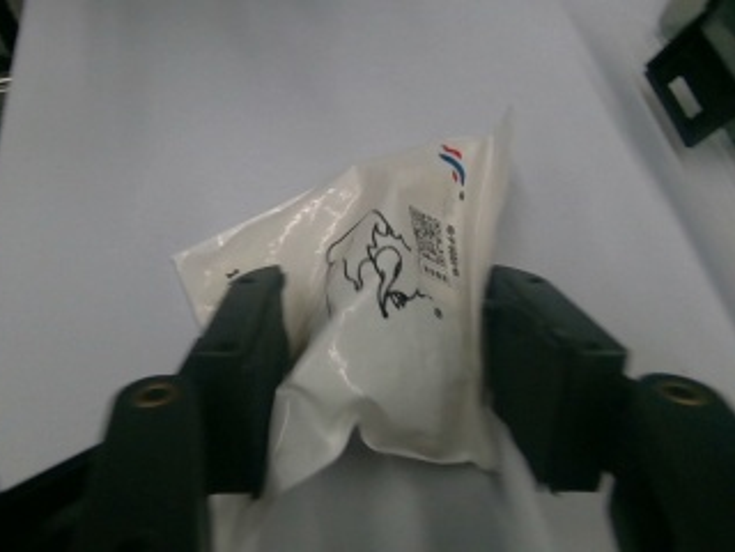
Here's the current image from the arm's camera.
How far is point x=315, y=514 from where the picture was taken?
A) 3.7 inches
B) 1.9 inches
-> A
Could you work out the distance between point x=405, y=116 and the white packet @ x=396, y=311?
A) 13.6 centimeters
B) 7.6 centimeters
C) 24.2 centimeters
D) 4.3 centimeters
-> B
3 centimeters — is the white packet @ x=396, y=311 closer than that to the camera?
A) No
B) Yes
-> A
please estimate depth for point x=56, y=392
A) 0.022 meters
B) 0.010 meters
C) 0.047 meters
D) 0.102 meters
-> D
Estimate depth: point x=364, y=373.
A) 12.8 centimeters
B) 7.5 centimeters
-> B
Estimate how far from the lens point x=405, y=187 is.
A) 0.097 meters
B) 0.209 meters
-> A
